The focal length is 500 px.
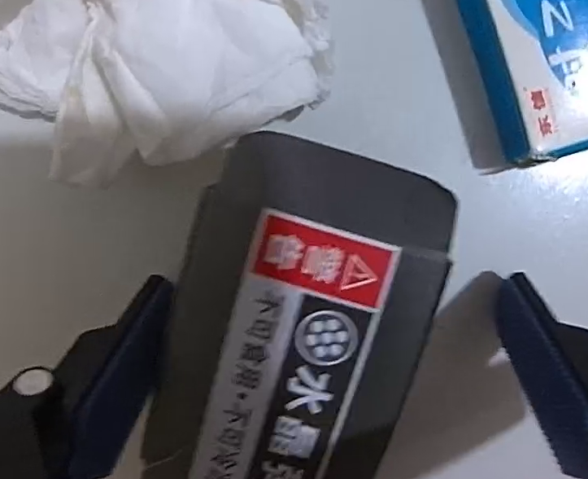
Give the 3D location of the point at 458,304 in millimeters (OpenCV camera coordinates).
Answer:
(41, 17, 120)

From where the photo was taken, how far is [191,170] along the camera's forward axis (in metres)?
0.12

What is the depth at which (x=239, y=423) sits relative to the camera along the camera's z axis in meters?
0.10

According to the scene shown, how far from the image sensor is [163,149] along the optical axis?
0.314ft

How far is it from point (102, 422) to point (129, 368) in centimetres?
1.4

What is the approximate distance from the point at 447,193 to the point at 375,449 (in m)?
0.06

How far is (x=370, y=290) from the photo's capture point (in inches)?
3.76

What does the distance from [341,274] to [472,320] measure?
0.05 m

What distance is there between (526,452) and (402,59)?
0.379 feet

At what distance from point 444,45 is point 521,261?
0.192 feet

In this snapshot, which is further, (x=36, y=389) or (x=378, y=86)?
(x=378, y=86)

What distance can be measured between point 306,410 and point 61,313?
7.4 centimetres

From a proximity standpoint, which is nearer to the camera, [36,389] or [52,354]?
[36,389]

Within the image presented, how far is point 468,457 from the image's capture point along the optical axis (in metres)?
0.12

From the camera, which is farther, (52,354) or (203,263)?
(52,354)

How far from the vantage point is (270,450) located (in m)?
0.10

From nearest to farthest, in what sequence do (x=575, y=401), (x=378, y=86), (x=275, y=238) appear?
1. (x=575, y=401)
2. (x=275, y=238)
3. (x=378, y=86)

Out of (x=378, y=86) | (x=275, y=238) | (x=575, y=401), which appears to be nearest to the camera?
(x=575, y=401)

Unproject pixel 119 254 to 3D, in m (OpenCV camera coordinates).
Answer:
(-0.046, 0.005, 0.125)

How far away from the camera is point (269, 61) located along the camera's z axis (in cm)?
9.3

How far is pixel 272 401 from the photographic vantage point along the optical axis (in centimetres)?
9.9

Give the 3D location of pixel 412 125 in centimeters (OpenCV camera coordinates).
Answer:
(2.9, -2.7, 11.6)

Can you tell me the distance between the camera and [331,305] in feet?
0.32
